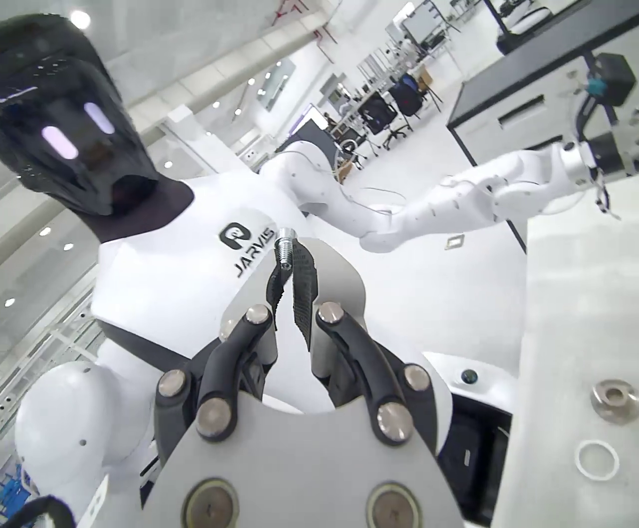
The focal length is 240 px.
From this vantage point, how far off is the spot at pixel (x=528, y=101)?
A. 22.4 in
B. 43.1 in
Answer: A. 22.4 in
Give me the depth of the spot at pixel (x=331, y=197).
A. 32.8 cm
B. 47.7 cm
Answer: B. 47.7 cm
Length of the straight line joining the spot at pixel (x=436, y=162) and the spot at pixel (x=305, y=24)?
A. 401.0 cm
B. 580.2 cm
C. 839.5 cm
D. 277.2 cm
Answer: B. 580.2 cm
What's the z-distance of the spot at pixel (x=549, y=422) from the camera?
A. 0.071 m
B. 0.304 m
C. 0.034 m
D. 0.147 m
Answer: B. 0.304 m
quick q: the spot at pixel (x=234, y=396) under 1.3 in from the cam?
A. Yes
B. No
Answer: B. No
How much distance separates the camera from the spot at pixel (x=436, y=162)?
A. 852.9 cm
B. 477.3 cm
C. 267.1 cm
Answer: C. 267.1 cm
